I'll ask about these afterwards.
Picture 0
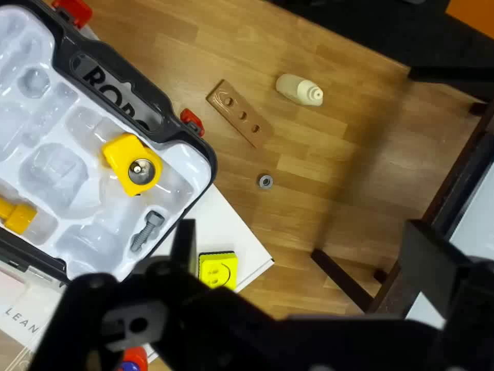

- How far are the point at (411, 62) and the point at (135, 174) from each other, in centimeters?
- Around 49.6 centimeters.
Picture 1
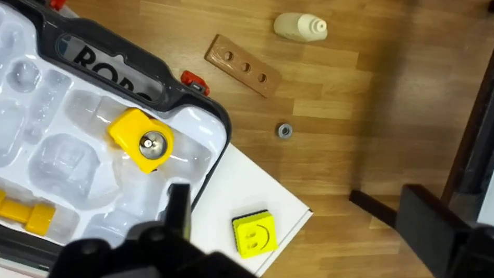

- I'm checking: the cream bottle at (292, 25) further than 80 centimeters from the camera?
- no
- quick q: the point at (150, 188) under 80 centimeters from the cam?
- yes
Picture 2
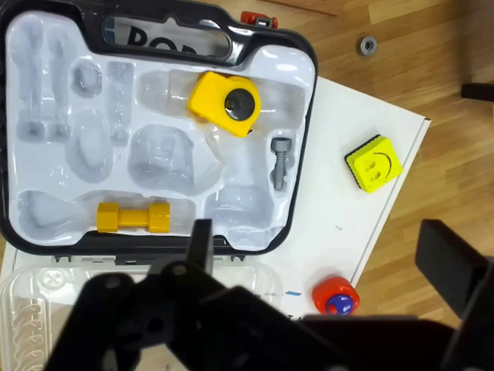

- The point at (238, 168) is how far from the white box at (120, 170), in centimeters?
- 12.4 centimeters
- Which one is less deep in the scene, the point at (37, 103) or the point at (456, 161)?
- The point at (37, 103) is nearer the lens.
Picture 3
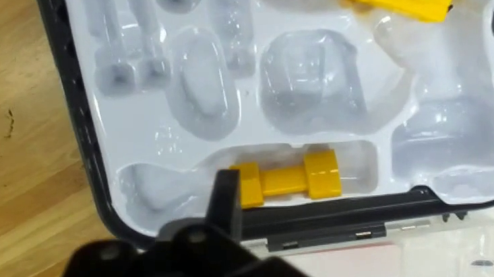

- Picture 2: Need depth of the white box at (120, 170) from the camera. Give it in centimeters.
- Looks like 35.1 centimeters.
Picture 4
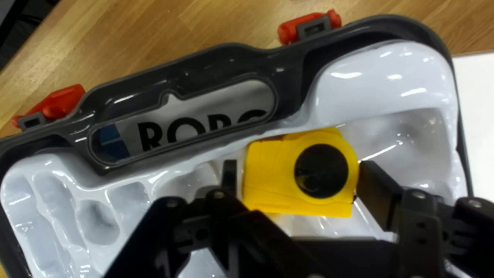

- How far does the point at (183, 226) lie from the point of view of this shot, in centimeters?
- I'd say 10.9 centimeters.
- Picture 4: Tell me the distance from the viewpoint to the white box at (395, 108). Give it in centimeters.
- It's roughly 14.2 centimeters from the lens.
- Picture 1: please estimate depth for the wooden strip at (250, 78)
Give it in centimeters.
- 57.2 centimeters or so.
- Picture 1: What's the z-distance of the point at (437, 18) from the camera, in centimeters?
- Roughly 65.2 centimeters.
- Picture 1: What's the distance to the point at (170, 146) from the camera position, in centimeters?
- The point at (170, 146) sits about 40.4 centimeters away.
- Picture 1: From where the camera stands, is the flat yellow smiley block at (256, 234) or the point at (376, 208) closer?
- The nearer one is the flat yellow smiley block at (256, 234).
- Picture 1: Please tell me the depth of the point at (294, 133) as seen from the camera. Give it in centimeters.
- 62.1 centimeters, roughly.
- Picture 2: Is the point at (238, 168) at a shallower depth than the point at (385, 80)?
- yes
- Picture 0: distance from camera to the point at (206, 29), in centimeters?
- It's about 53.2 centimeters away.
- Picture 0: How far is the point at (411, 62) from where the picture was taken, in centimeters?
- I'd say 64.2 centimeters.
